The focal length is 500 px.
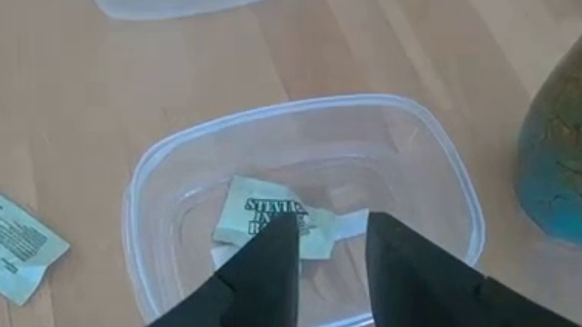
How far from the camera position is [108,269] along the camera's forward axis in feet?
0.77

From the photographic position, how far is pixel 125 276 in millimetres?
235

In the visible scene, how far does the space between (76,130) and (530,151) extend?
22.7cm

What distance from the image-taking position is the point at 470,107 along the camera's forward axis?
0.970 feet

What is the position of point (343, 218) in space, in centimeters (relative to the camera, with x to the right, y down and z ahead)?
(2.7, 2.8, 25.7)

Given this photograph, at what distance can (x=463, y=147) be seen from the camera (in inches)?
11.14

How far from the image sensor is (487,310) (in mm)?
65

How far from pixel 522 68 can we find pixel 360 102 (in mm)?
135

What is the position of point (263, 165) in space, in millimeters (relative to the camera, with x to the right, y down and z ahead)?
(-15, 1, 266)

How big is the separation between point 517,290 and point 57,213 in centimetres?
23.0

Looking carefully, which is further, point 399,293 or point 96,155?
point 96,155

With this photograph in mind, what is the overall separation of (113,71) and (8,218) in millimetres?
97

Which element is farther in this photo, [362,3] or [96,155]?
[362,3]

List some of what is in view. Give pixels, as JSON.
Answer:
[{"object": "packet", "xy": [270, 219]}]

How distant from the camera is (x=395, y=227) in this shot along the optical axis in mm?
96

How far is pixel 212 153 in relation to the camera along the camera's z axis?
0.25 m

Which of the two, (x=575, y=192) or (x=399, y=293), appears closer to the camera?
(x=399, y=293)

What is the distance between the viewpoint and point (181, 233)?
246mm
